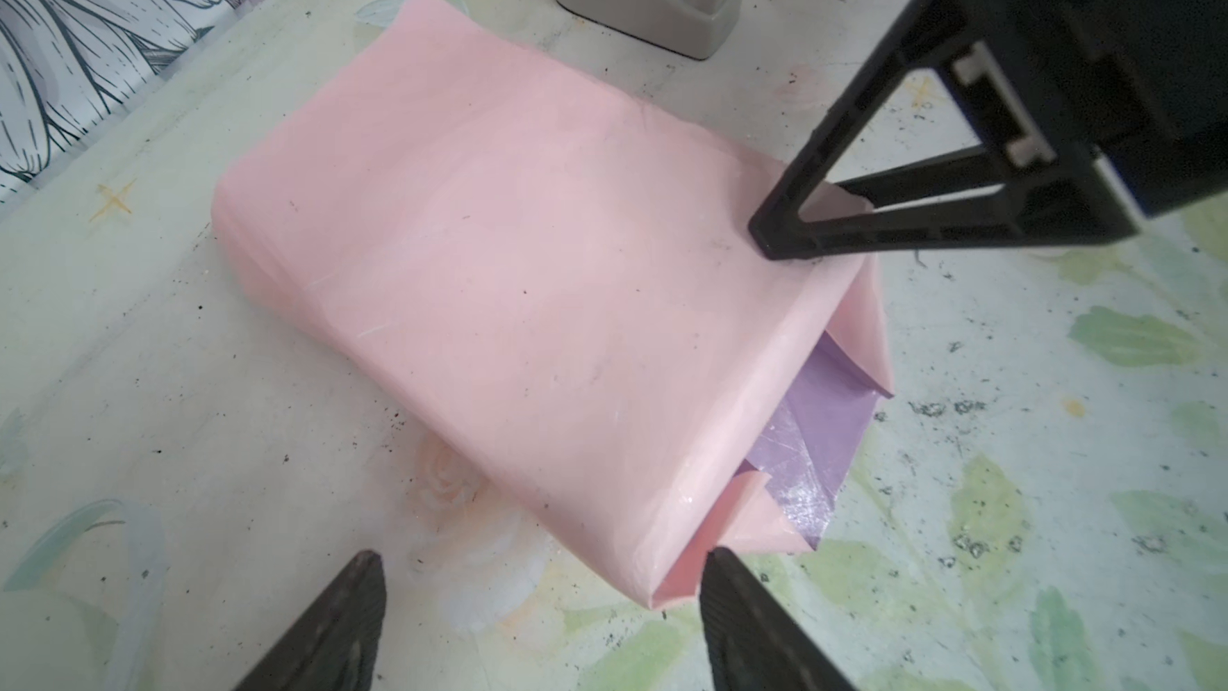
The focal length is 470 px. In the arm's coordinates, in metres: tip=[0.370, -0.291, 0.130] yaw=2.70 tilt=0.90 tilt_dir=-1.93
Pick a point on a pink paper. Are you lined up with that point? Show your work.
Pink paper: at (480, 218)
Spot straight below the gripper: (569, 562)
Gap right in the image ~ -0.027 m
Gap up in the image ~ 0.111 m
Image right, in the arm's axes = (cos(yaw), sin(yaw)) = (cos(2.70), sin(2.70)) = (-0.904, 0.427)
Image up, in the arm's axes = (-sin(yaw), cos(yaw)) = (-0.427, -0.904)
Move = gap right * image right + gap up * image up = -0.027 * (-0.904, 0.427) + 0.111 * (-0.427, -0.904) = (-0.023, -0.112) m
Target = tip + move = (0.370, -0.291) + (-0.023, -0.112) = (0.347, -0.403) m
Distance to move = sqrt((-0.023)**2 + (-0.112)**2) = 0.114 m
Lined up (within 0.02 m)? 0.114 >= 0.02, so no
